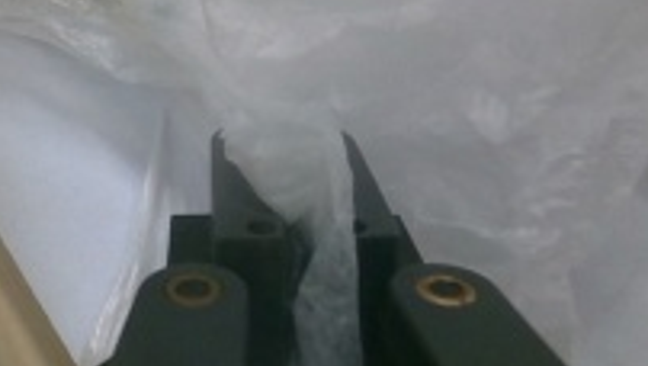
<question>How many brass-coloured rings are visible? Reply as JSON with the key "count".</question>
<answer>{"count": 2}</answer>
<question>Estimate the distance between the camera and the bag at [322, 216]. Answer in centimeters. Return JSON.</question>
<answer>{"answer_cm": 8.9}</answer>
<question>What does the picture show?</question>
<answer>A dark two-fingered gripper is in front of crumpled, translucent plastic-like material, with some of it between the fingers.</answer>
<question>In terms of distance from the camera, does the spot at pixel [178, 191] exceed the spot at pixel [335, 174]? Return JSON.</question>
<answer>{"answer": true}</answer>
<question>Camera-to-spot at pixel [553, 274] range (centimeters)? Return JSON.</question>
<answer>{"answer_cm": 12.9}</answer>
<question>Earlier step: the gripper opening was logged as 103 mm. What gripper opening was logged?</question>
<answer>The logged gripper opening was 103 mm.</answer>
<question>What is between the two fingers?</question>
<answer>A piece of the crumpled, translucent plastic-like material is between the two fingers.</answer>
